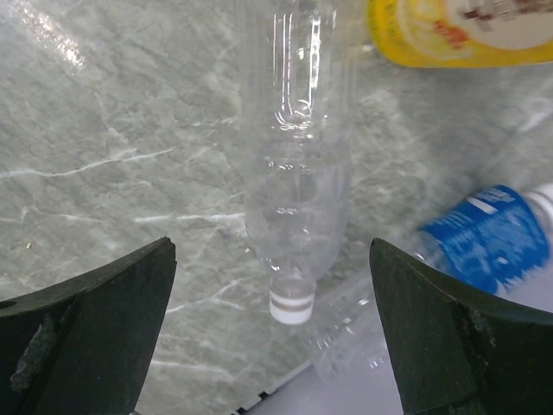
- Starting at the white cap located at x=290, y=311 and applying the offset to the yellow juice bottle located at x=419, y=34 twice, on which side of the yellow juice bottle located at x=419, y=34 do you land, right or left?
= right
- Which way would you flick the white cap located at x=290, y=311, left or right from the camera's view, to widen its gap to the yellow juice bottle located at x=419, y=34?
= left
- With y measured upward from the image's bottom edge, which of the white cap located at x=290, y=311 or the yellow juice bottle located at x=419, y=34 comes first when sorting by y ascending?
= the white cap
